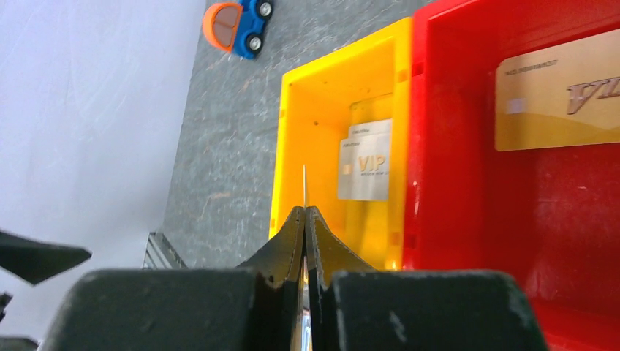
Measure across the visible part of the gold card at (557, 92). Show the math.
Physical span: about 5.5 cm
Edges: (554, 47), (561, 146)
Span in the image = sqrt((561 - 554)^2 + (146 - 47)^2) = 99 px
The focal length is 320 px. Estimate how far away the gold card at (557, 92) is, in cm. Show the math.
Distance from the camera = focal length * physical span / span in the image = 320 * 5.5 / 99 = 17.8 cm
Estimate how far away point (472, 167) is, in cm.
18.9
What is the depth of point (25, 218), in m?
0.618
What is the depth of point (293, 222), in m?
0.118
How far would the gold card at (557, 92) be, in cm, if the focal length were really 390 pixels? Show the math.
Distance from the camera = focal length * physical span / span in the image = 390 * 5.5 / 99 = 21.7 cm
